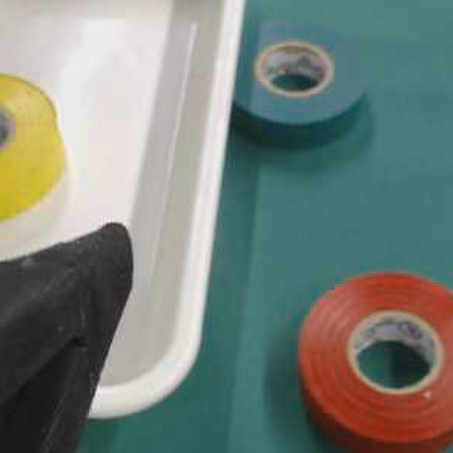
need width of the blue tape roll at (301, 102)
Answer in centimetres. 5.3
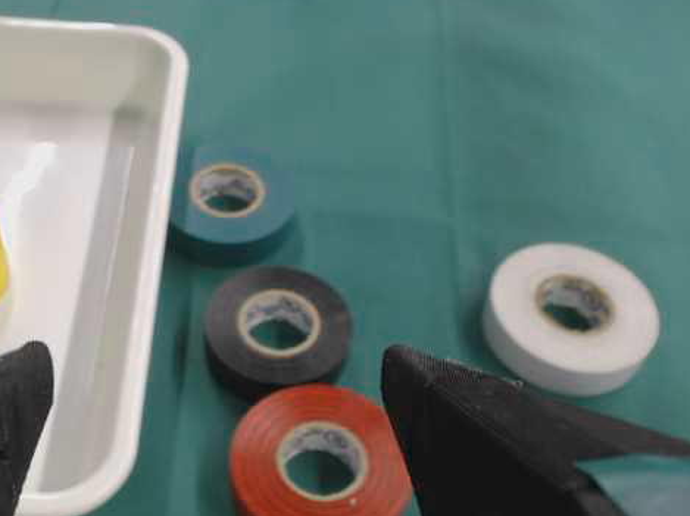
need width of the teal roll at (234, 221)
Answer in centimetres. 5.4
